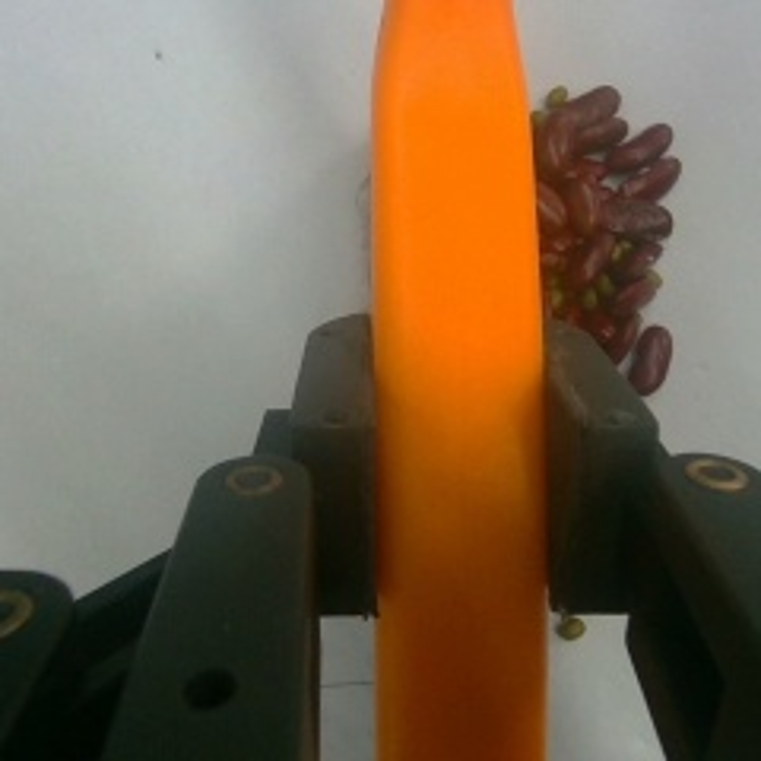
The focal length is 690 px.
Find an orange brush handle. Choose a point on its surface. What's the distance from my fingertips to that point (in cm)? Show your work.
Where the fingertips would meet: at (446, 433), depth: about 11.2 cm
Orange brush handle: at (461, 680), depth: about 8.6 cm
Forward = object depth - fingertip depth = 8.6 - 11.2 = -2.6 cm
Right of the fingertips: about 0.0 cm
Down from the fingertips: about 2.9 cm
Total distance = sqrt(forward^2 + right^2 + down^2) = sqrt((-2.6)^2 + 0.0^2 + 2.9^2) = 3.9 cm
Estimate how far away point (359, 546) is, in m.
0.079
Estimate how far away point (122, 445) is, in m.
0.155
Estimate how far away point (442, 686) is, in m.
0.086
